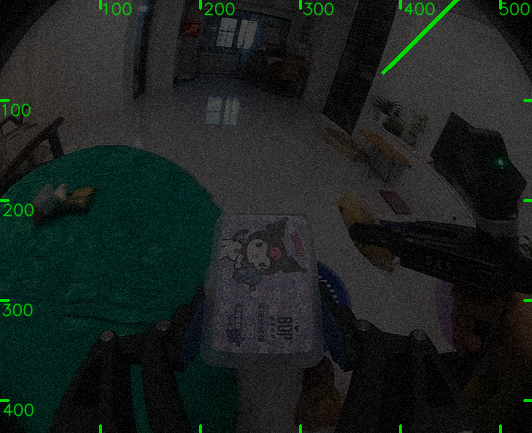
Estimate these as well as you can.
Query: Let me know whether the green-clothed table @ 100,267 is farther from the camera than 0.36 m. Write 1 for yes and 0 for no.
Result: 0
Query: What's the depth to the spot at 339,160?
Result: 1.60 m
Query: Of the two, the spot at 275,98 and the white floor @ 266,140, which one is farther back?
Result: the spot at 275,98
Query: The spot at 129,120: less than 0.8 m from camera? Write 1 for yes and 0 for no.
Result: 0
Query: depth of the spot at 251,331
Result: 0.09 m
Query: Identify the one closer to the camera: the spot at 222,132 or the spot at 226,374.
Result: the spot at 226,374
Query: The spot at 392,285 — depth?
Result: 0.82 m
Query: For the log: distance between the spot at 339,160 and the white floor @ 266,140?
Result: 0.66 m
